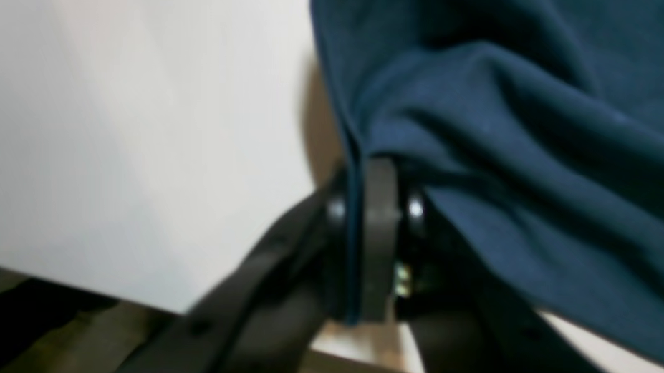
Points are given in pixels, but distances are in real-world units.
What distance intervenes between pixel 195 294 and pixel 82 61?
7.2cm

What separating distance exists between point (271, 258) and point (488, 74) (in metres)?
0.074

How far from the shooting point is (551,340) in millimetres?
57

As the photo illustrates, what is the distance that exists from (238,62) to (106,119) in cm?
4.1

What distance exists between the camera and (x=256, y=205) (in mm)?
113

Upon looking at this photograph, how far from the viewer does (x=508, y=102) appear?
0.338 feet

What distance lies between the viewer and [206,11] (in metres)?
0.108

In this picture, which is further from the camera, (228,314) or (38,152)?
(38,152)

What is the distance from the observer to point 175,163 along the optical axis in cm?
11.4

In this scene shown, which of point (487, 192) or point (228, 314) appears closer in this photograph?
point (228, 314)

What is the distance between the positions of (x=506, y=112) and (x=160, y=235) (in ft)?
0.341

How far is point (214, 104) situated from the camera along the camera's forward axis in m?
0.110

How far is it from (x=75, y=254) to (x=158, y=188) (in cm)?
3.4

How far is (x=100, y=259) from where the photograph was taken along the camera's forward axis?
0.395 ft

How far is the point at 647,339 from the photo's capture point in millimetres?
107

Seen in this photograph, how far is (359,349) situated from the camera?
11.7 cm

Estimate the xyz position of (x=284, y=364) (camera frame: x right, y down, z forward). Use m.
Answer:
(-0.010, 0.036, 0.077)

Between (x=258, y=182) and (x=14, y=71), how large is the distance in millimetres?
74

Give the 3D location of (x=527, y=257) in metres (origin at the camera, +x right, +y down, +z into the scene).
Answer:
(0.057, 0.021, 0.108)

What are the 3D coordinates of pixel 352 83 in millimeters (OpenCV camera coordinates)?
(6, -27, 104)

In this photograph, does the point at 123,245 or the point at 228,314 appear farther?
the point at 123,245
